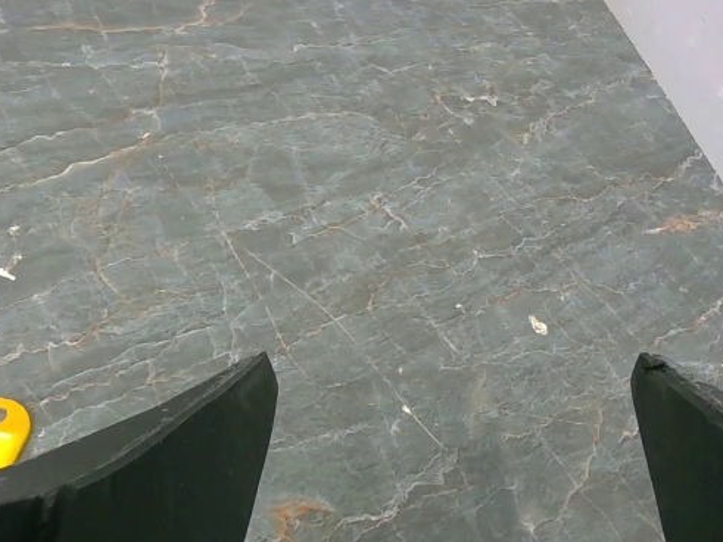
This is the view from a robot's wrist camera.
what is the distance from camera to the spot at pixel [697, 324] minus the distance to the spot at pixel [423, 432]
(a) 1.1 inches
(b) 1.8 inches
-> b
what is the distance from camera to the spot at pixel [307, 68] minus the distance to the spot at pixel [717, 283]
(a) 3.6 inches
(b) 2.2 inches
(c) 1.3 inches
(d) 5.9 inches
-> b
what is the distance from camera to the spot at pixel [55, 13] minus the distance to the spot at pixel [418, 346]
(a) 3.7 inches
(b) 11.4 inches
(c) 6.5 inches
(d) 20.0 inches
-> a
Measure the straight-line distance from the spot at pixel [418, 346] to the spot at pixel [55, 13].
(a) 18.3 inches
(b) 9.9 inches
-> b
